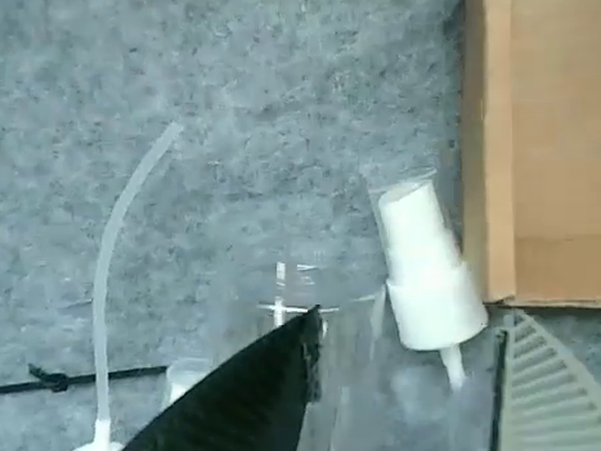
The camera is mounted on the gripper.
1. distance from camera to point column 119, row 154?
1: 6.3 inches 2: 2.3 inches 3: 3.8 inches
1
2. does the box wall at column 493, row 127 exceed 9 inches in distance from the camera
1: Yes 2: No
2
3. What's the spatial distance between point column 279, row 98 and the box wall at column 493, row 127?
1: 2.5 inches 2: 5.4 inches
1
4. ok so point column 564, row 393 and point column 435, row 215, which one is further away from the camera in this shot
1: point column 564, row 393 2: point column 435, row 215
2
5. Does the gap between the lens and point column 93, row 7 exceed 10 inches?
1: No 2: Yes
1
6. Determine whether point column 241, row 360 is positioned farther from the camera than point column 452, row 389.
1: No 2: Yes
1
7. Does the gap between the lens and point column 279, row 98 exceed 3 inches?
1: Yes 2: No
1
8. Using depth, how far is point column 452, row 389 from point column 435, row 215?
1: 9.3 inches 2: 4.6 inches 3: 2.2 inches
3
